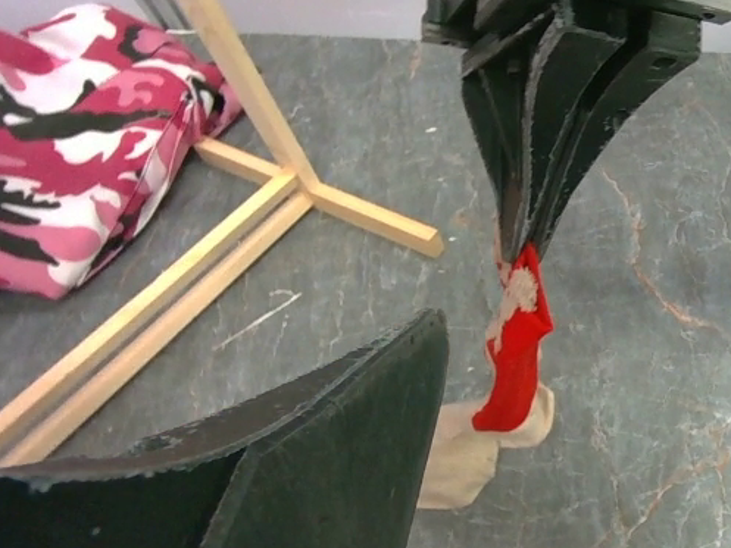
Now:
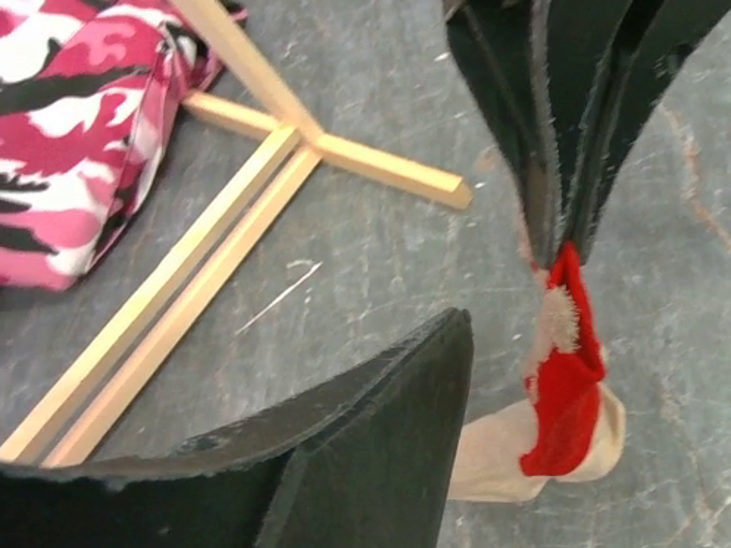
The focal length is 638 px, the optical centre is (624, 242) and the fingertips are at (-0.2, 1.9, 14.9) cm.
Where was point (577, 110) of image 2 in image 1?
[548, 145]
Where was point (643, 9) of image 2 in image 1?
[598, 85]
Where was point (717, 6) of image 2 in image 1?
[644, 89]
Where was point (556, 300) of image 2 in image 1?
[511, 286]
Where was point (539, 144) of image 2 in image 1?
[519, 166]
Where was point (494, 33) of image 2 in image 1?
[499, 88]
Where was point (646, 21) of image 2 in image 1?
[599, 93]
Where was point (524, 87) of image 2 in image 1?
[515, 125]
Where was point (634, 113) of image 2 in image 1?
[587, 153]
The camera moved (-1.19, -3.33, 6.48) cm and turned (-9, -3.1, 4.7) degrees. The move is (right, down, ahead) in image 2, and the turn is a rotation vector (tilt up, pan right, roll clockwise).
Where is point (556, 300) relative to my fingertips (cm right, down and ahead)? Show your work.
In image 1: (511, 286)
Lens distortion: small
With the camera's turn undone = (511, 286) rotated by (9, 3.1, -4.7) degrees = (546, 193)
Parallax in y = 193 - 300 = -107 px
Pixels from centre = 193 - 242 = -49 px
Depth = (focal length * move down - pixels from centre * move ahead) / parallax = (638 * (-3.33) - (-49) * 6.48) / (-107) = (-2124.54 - (-317.52)) / (-107) = -1807.02 / (-107) = 16.9 cm
Right of the camera = (x - centre x) * depth / focal length = (556 - 624) * 16.9 / 638 = -1.8 cm
Down from the camera = (y - centre y) * depth / focal length = (300 - 242) * 16.9 / 638 = 1.5 cm
From the fingertips = (right, down, depth) - fingertips = (-1.8, 1.5, 16.9) - (-0.2, 1.9, 14.9) = (-1.6, -0.4, 2.0) cm
Between the fingers? maybe
